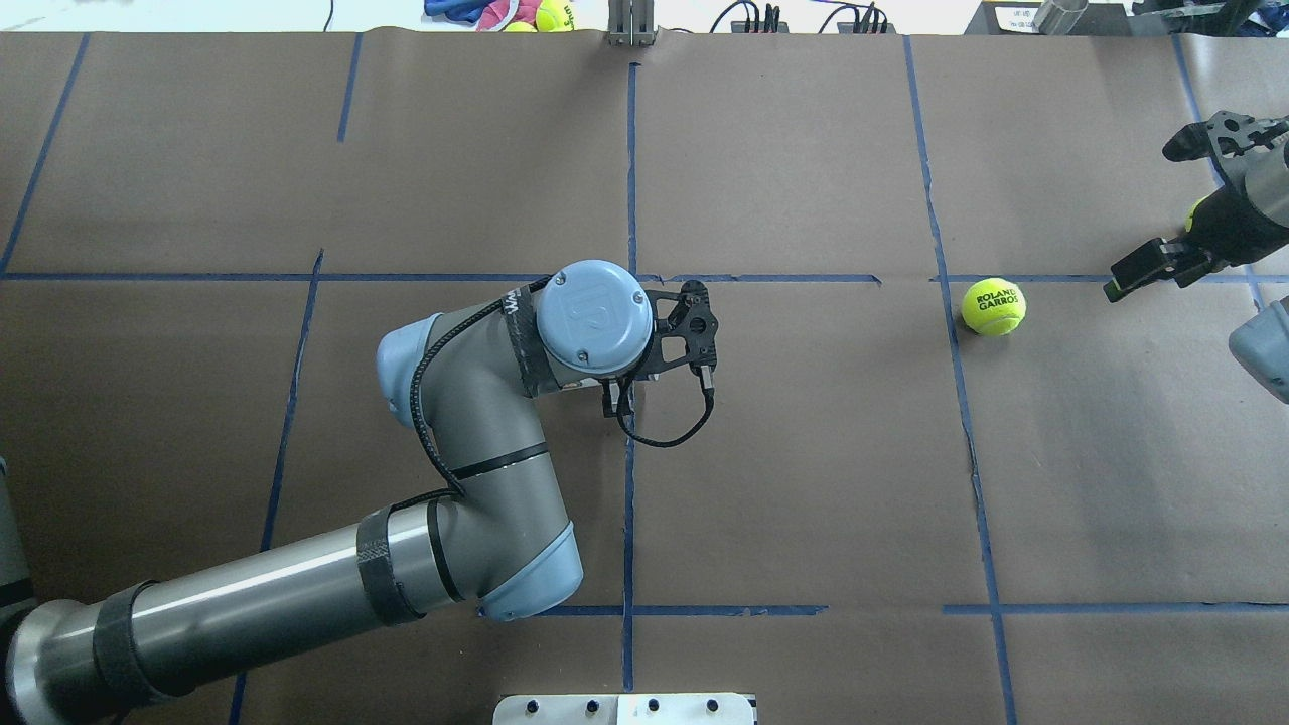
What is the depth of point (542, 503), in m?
0.491
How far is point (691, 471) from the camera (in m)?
0.810
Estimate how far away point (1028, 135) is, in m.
0.980
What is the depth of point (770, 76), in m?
1.013
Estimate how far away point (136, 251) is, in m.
0.901
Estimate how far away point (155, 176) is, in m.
0.941
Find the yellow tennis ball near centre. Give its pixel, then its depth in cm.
(990, 306), 82.2 cm
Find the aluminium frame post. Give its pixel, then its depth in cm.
(631, 22), 99.2 cm
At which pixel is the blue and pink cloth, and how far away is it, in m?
(488, 13), 1.169 m
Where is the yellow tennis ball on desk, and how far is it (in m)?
(550, 15), 1.116 m
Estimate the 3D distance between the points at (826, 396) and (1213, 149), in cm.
43.4
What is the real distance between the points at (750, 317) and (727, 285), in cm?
5.1
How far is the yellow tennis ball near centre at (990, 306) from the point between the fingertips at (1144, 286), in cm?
15.8
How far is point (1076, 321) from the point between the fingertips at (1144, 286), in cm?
11.0
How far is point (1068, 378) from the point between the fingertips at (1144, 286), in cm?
13.3
